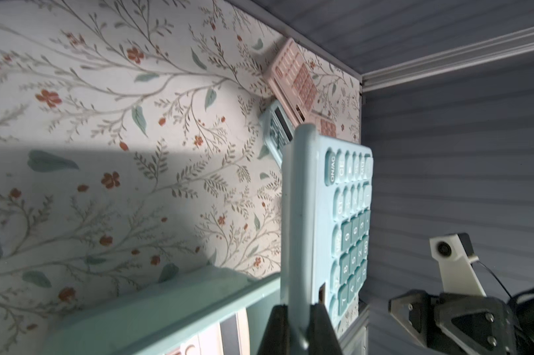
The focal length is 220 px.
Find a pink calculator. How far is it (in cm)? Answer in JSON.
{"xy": [288, 77], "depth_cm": 39.3}
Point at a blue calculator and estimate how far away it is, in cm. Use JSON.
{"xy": [277, 125], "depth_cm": 38.6}
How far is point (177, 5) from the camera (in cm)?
27.5
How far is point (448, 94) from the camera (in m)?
0.59
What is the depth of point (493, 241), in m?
0.56
